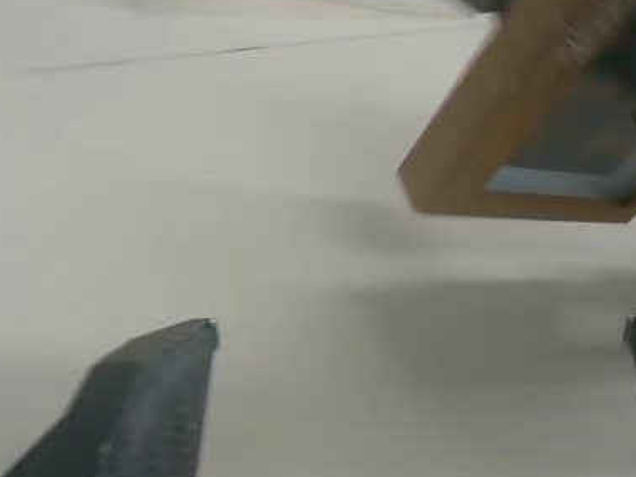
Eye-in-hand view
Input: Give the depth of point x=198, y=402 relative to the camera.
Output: 0.093 m or so.
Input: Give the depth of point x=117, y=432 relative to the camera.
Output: Point x=117, y=432 sits about 0.064 m away.
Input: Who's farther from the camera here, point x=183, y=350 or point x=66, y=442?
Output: It would be point x=183, y=350.
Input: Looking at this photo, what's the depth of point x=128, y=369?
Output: Close to 0.073 m.
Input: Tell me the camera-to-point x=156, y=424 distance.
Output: About 0.074 m.
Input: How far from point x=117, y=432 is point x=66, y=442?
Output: That's roughly 0.005 m.
